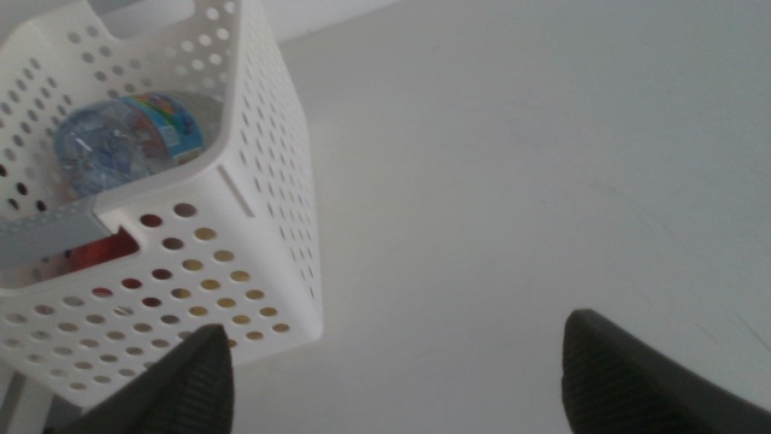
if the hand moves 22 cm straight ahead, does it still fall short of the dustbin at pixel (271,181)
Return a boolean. false
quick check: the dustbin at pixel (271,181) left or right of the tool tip left
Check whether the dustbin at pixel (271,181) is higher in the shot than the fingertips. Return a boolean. true
